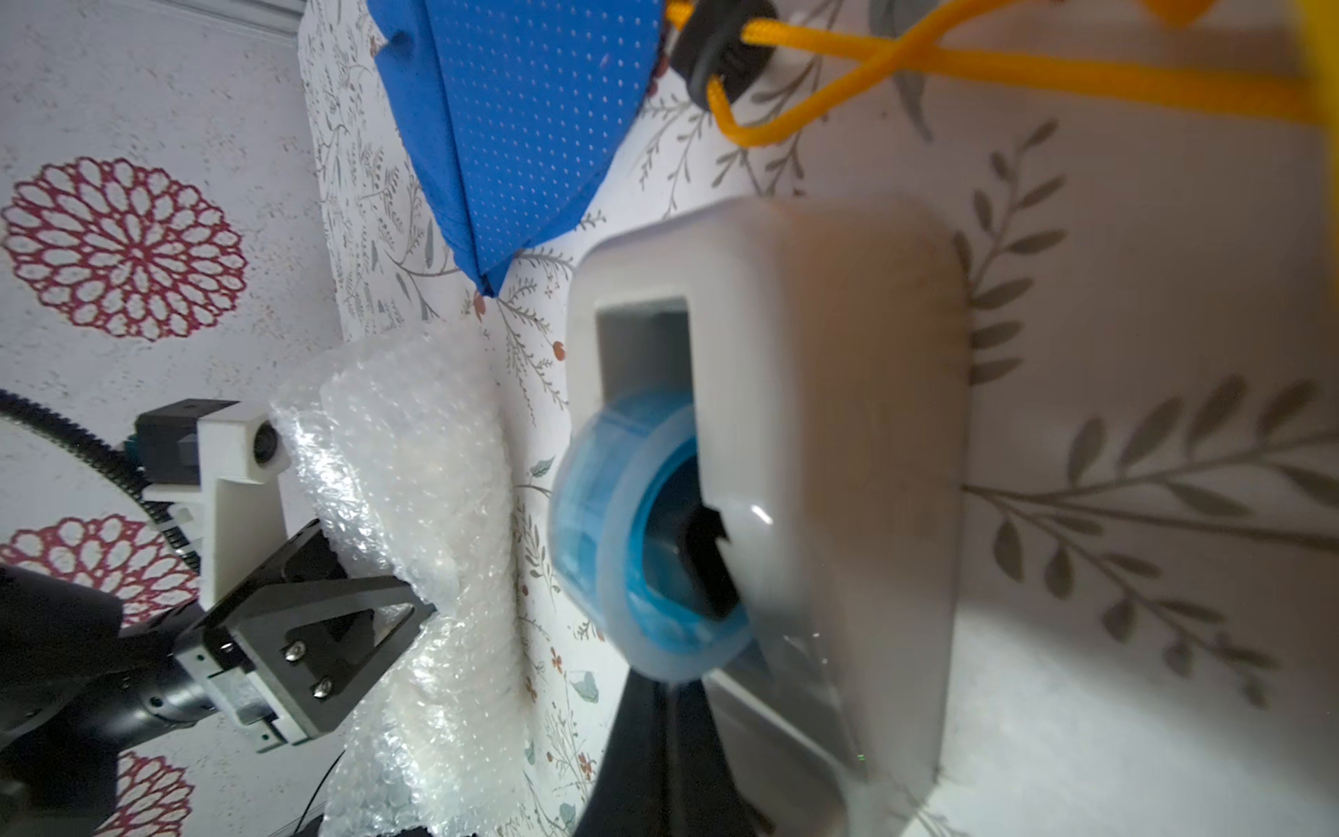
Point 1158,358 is 0.0 inches above the table.
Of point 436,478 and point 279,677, point 436,478 is lower.
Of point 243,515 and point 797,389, point 243,515 is higher.
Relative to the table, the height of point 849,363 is 1.4 inches.
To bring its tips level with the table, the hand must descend 1.7 inches.
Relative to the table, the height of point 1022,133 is 0.0 inches.
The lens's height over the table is 3.7 inches.
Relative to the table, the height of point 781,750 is 1.1 inches.
